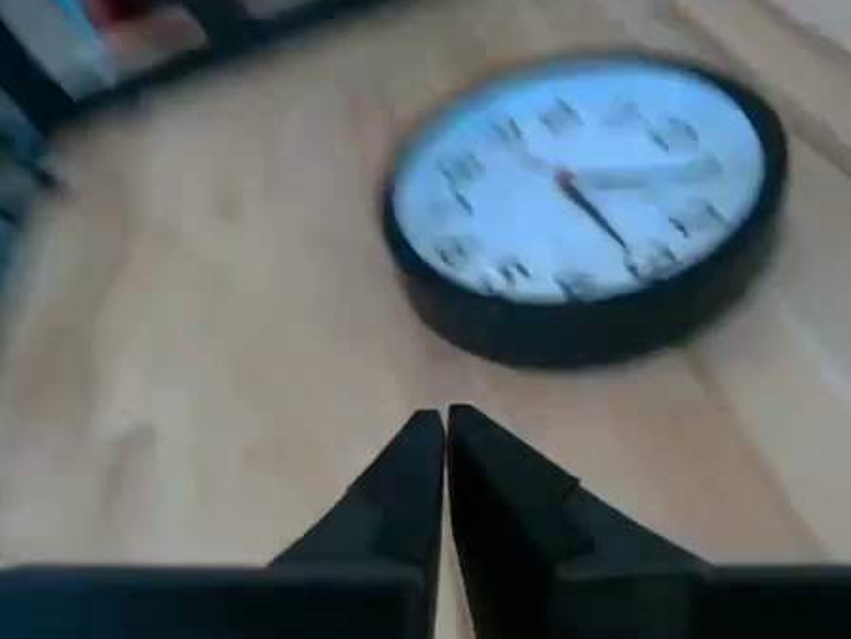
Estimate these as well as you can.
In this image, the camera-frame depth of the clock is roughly 34cm.
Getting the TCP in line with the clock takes 9cm to the right and 1cm up.
